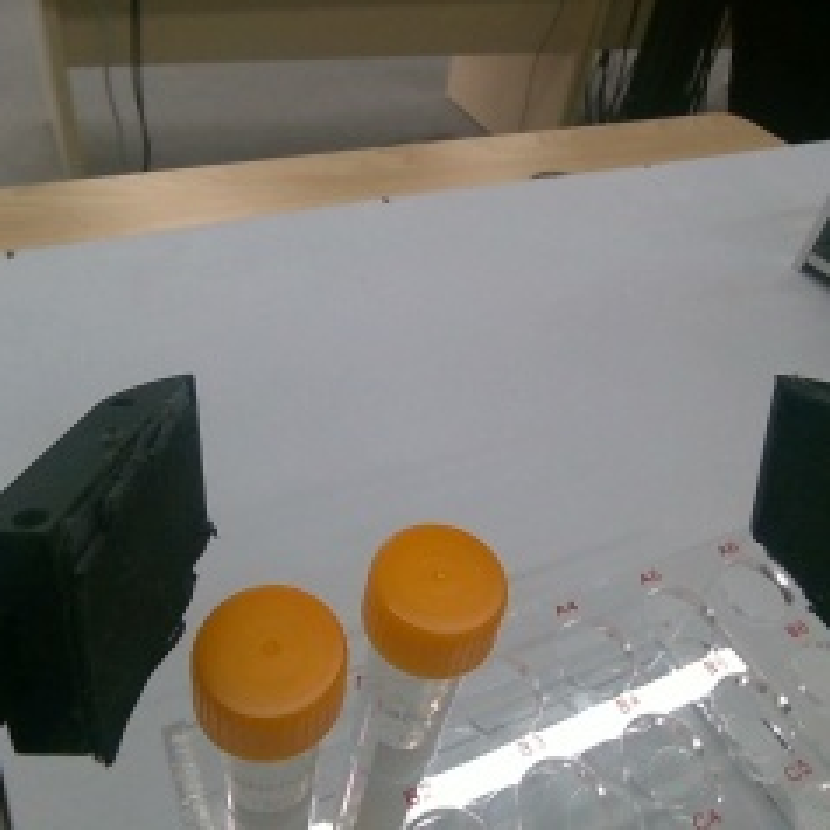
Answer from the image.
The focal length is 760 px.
The breadth of the orange cap at (271, 642) is about 0.8 in.
The orange cap at (271, 642) lies at roughly 4.0 in from the camera.
